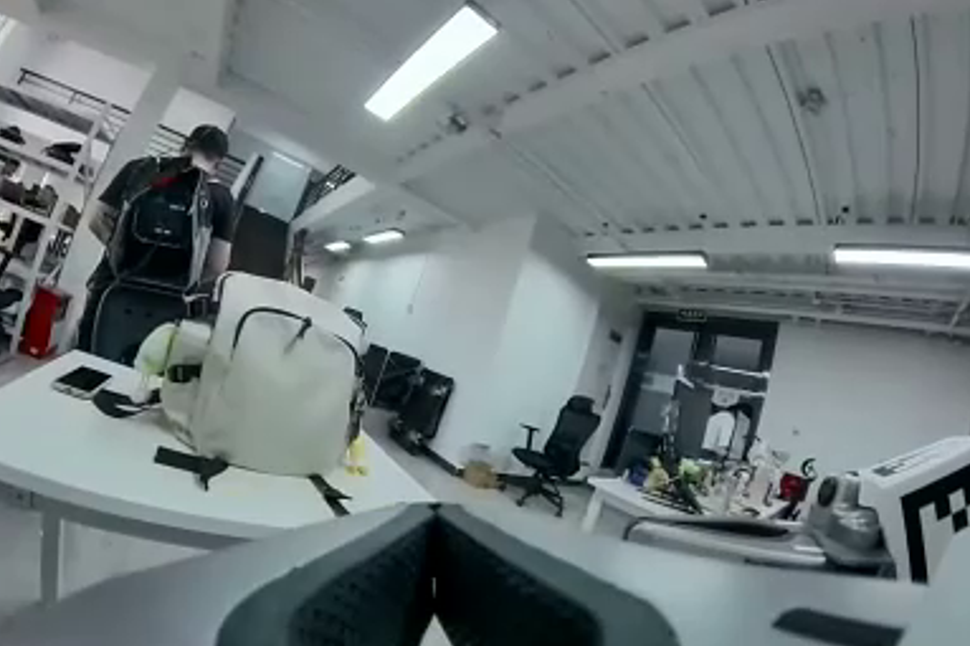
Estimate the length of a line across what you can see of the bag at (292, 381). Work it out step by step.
Real span ≈ 33.4 cm
Opposite edges: (171, 354), (359, 397)
Apparent span = √((359 - 171)² + (397 - 354)²) = 193 px
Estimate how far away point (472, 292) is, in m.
4.230
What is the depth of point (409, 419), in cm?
407.1
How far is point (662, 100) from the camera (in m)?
1.882
